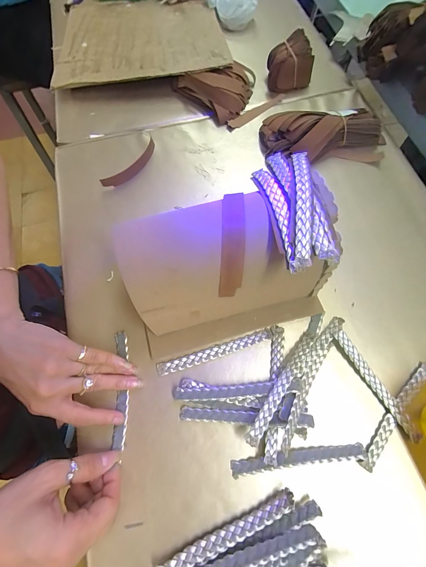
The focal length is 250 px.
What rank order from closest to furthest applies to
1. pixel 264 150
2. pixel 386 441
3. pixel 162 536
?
pixel 162 536 < pixel 386 441 < pixel 264 150

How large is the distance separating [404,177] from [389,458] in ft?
1.19

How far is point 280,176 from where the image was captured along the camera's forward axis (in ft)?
0.76

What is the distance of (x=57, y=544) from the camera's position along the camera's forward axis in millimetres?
174

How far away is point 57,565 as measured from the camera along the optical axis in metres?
0.17

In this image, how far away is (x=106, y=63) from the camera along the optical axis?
42.7 centimetres

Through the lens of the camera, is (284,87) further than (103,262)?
Yes

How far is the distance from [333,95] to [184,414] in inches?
21.36

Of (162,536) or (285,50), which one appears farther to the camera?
(285,50)

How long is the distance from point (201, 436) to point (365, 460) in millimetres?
166

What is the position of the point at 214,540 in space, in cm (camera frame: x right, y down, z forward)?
(0.2, 23.4, 22.4)

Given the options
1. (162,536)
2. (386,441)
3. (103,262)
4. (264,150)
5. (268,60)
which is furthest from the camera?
(268,60)

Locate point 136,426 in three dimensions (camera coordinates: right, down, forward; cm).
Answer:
(-8.3, 15.5, 26.5)

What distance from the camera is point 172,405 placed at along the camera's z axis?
0.27m

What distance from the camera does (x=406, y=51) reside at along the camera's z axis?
0.34m

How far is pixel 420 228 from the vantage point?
0.34 metres

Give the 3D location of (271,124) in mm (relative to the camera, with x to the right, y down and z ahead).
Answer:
(85, -232, 358)

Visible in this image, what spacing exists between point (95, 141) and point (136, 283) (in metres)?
0.31

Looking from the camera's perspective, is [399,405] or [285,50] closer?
[399,405]

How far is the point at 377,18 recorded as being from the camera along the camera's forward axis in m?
0.37

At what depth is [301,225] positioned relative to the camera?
0.20 meters

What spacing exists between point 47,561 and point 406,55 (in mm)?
657

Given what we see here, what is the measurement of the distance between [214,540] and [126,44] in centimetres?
73.6
